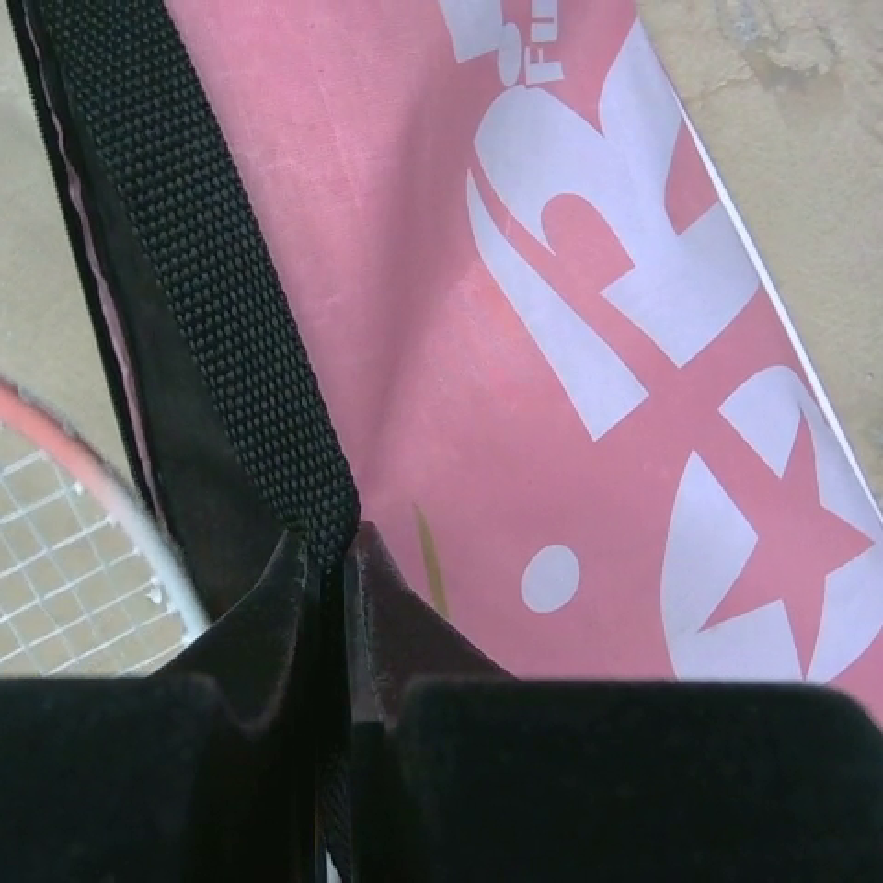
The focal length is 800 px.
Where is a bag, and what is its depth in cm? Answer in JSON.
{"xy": [449, 341], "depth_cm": 24.6}
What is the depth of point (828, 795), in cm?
3.1
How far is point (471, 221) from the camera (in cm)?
24.1
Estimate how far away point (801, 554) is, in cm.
25.6
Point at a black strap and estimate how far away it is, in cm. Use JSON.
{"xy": [157, 148], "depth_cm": 13.8}
